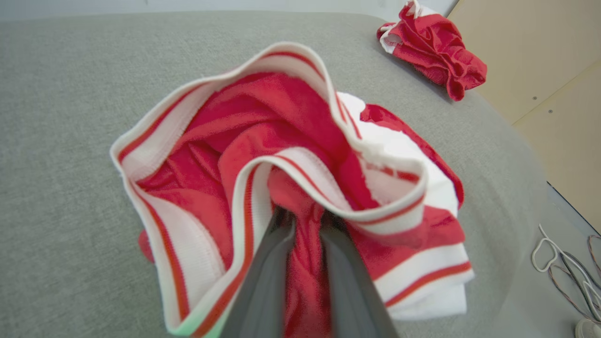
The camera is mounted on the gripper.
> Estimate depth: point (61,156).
Around 0.137 metres
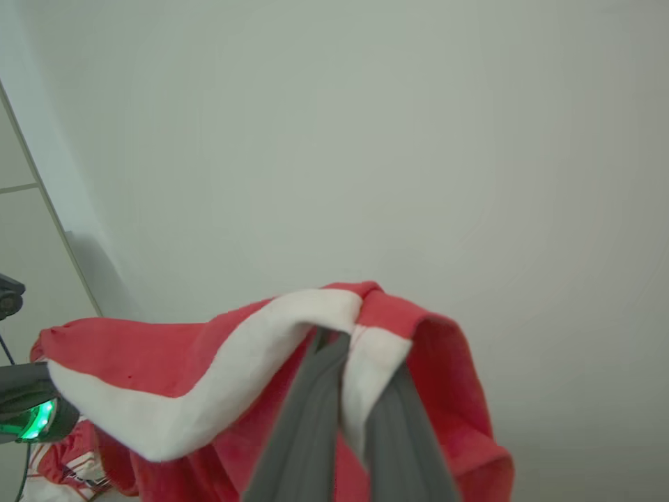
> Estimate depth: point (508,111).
Around 0.444 metres
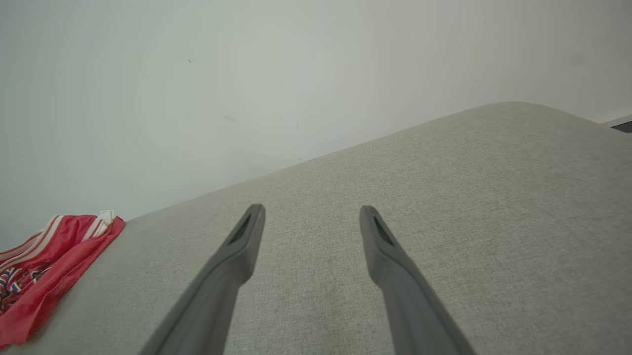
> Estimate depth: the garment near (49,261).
Around 0.376 metres
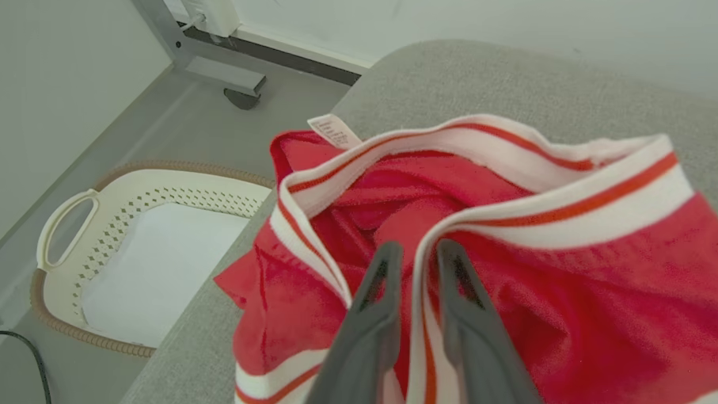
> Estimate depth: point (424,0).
Around 0.583 metres
